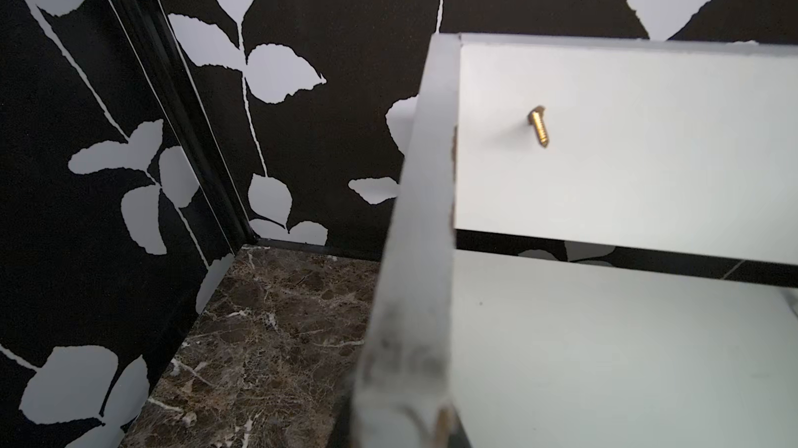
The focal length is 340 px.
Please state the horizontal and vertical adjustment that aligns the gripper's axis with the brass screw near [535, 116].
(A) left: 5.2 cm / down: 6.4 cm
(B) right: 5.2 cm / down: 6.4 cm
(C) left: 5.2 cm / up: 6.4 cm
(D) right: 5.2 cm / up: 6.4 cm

D

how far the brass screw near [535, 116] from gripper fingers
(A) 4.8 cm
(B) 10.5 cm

B

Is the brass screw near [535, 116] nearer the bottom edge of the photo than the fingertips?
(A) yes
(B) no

B

